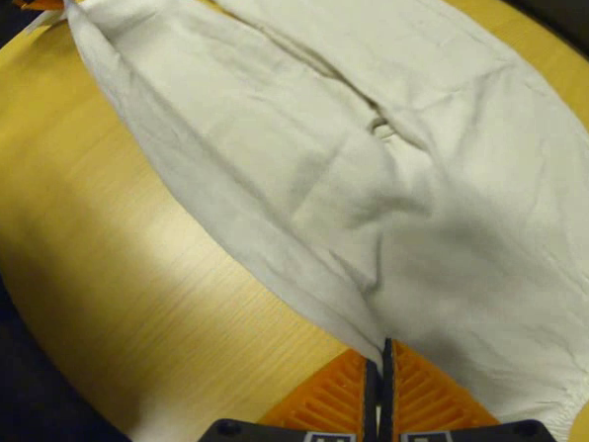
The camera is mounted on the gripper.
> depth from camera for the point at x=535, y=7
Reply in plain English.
Looks like 27.0 cm.
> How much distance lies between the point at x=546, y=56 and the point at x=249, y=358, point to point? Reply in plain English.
The distance is about 47.4 cm.
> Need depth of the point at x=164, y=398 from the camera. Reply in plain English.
19.8 cm or so.
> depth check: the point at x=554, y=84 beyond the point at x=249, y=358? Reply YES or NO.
YES
